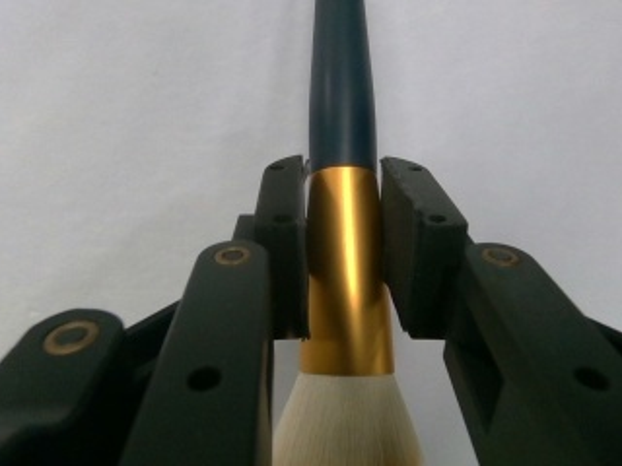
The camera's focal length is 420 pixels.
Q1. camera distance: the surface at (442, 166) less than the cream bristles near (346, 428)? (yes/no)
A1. No.

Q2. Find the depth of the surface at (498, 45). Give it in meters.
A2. Depth: 0.148 meters.

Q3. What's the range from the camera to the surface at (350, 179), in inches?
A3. About 3.8 inches.

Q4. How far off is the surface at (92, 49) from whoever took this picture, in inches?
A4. 5.5 inches, roughly.

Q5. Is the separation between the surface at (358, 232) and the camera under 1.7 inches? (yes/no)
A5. No.

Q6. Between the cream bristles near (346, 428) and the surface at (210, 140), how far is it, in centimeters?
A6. Around 9.8 centimeters.

